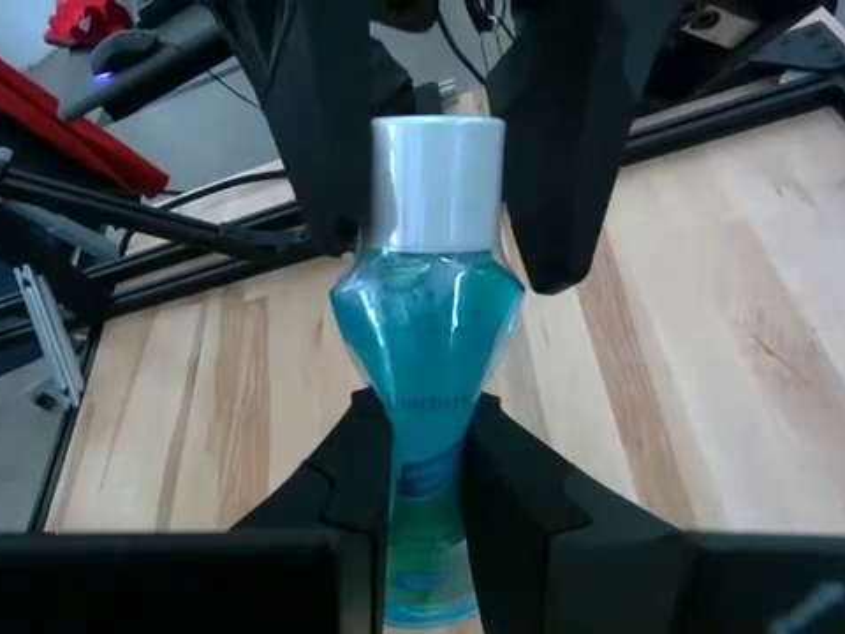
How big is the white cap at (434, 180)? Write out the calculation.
Actual size ≈ 1.9 cm
Edge pixels: (431, 253), (438, 117)
Size in pixels = √((438 - 431)² + (253 - 117)²) = 136 px
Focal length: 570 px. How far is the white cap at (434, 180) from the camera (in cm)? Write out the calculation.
Depth = focal length · actual size / size in pixels = 570 · 1.9 / 136 = 8.0 cm
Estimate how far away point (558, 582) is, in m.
0.057
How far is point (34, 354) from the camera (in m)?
0.685
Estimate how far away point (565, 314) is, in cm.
43.7
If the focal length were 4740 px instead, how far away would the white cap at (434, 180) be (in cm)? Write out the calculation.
Depth = focal length · actual size / size in pixels = 4740 · 1.9 / 136 = 66.2 cm
